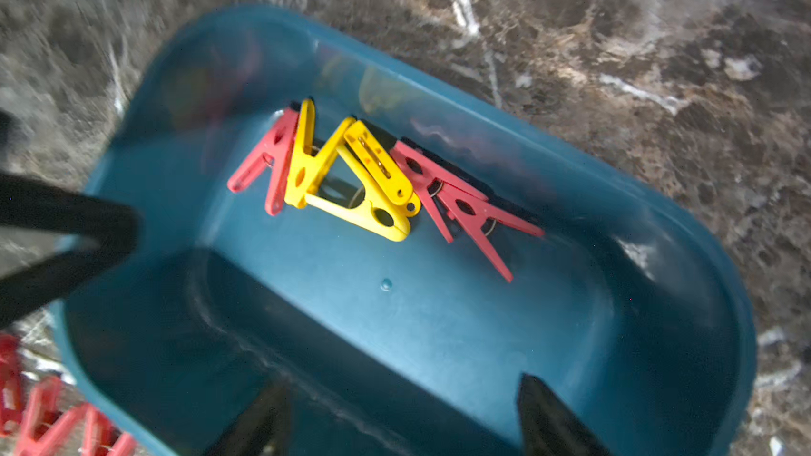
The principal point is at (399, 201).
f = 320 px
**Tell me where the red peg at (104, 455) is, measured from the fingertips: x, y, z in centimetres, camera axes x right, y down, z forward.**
(-17.4, 8.5, 9.3)

